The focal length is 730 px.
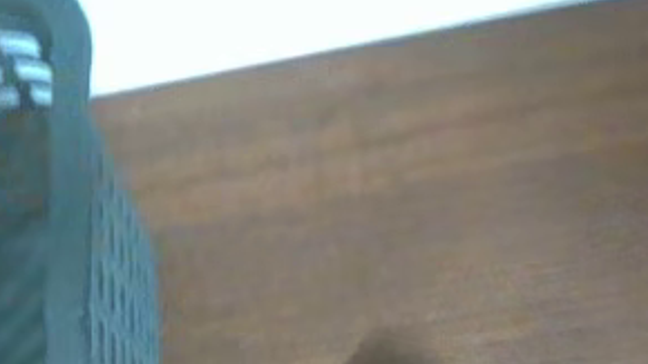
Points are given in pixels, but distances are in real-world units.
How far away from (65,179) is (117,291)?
0.365ft

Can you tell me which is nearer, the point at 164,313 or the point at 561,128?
the point at 164,313

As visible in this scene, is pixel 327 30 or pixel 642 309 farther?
pixel 327 30

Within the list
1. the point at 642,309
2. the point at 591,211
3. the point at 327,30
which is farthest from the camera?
the point at 327,30

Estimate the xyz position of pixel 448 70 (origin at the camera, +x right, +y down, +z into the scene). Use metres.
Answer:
(0.108, -0.097, 0.652)

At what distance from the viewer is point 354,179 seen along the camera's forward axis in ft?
2.004

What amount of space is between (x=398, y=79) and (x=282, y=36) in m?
0.109

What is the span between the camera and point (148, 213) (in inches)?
24.06

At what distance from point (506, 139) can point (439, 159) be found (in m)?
0.058

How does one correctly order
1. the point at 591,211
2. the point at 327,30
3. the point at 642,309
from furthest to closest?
the point at 327,30 > the point at 591,211 > the point at 642,309

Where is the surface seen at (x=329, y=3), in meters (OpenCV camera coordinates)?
(0.004, -0.149, 0.621)

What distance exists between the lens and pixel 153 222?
607 mm

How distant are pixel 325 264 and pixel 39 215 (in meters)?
0.238

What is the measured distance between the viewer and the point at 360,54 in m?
0.666

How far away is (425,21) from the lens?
666mm

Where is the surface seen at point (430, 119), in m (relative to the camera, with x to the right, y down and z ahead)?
(0.090, -0.053, 0.631)

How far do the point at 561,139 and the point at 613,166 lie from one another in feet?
0.149

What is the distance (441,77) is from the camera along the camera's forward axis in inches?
25.55

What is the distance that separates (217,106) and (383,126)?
149 mm

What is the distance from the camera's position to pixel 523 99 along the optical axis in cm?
63.3

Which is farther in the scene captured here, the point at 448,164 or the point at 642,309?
the point at 448,164

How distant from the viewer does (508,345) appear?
540 mm

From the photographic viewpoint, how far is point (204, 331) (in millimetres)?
561
